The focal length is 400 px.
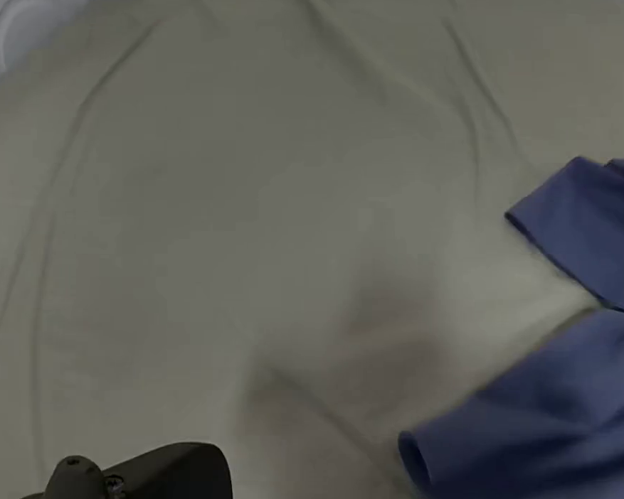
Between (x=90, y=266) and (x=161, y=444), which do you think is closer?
(x=161, y=444)

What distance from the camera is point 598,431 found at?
12.9 cm

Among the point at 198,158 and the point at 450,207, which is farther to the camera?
the point at 198,158

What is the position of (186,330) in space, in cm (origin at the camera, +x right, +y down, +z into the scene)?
(-6.9, 4.2, 21.3)

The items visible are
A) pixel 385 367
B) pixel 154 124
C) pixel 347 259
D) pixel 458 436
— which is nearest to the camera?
pixel 458 436

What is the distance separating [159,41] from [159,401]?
46.1 cm

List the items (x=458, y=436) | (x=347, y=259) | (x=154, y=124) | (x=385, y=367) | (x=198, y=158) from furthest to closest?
(x=154, y=124) > (x=198, y=158) > (x=347, y=259) > (x=385, y=367) > (x=458, y=436)

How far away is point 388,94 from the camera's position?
0.992 feet

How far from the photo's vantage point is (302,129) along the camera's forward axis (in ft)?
0.965

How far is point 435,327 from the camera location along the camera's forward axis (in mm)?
182

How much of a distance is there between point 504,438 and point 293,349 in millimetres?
104

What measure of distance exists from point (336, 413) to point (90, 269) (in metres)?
0.193

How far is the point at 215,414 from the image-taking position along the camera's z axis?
7.14 inches

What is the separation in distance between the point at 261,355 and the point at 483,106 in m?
0.235

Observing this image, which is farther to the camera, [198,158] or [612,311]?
[198,158]

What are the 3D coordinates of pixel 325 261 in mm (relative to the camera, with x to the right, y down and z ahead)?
(7, 7, 219)

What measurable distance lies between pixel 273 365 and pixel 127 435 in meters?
0.087

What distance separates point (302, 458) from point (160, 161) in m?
0.242

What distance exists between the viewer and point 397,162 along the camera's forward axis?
254mm

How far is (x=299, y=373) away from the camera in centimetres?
18.5

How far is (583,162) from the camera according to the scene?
0.217 meters

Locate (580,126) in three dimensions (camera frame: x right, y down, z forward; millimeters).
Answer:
(196, -97, 246)

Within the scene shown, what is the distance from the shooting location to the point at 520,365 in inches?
6.27
